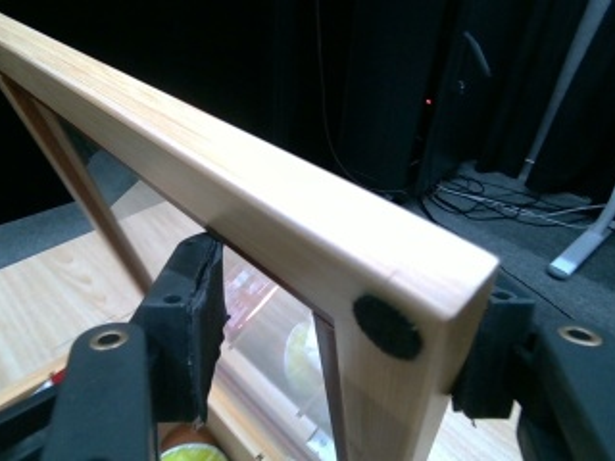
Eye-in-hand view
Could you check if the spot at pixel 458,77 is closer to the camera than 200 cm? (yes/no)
Yes.
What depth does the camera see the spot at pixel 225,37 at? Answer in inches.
About 55.1 in from the camera.
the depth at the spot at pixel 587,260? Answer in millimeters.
1602 mm.
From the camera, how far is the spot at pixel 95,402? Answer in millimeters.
It's 52 mm away.
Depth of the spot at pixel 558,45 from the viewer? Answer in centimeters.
Close to 169.4 cm.
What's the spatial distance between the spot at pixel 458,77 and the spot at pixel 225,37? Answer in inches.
Straight line: 31.1 in.
